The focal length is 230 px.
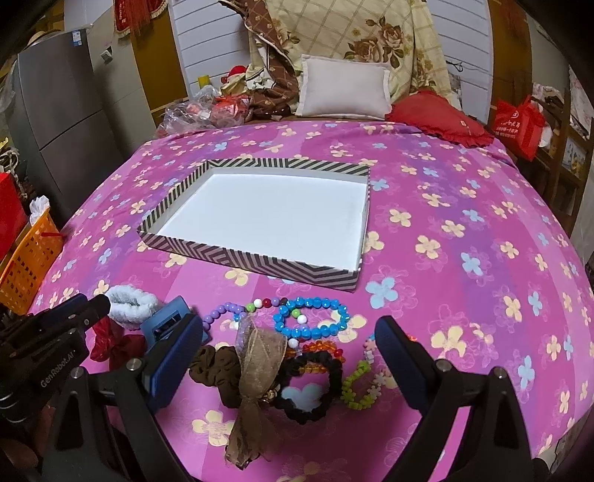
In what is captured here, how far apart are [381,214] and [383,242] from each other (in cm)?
5.8

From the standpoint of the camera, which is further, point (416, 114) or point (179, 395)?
point (416, 114)

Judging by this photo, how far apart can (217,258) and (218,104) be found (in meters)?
0.92

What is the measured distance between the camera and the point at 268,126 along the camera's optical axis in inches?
26.27

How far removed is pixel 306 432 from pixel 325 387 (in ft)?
0.15

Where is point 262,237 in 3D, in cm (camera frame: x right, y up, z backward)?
(-3.2, 2.3, -30.6)

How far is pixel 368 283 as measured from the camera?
0.24 meters

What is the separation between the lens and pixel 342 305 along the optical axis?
0.22 meters

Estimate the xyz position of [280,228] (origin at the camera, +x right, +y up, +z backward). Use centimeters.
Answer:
(-0.8, 3.4, -31.2)

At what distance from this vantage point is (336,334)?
204mm

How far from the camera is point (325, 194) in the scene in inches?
13.97

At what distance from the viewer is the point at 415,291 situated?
220 millimetres

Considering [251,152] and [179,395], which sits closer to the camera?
[179,395]

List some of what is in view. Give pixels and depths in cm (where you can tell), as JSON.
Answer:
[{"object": "striped shallow box", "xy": [260, 263], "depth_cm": 24.5}, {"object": "ribbon bow", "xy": [256, 356], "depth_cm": 15.0}, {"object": "purple bead bracelet", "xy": [226, 309]}, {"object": "green bracelet", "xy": [356, 389]}, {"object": "blue bead bracelet", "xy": [315, 319]}, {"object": "white fluffy scrunchie", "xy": [130, 301], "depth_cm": 21.3}]

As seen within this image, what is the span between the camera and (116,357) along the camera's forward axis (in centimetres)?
18.6

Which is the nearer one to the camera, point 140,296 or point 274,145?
point 140,296

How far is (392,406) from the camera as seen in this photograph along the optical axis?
14.8cm

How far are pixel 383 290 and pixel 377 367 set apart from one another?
0.09 metres
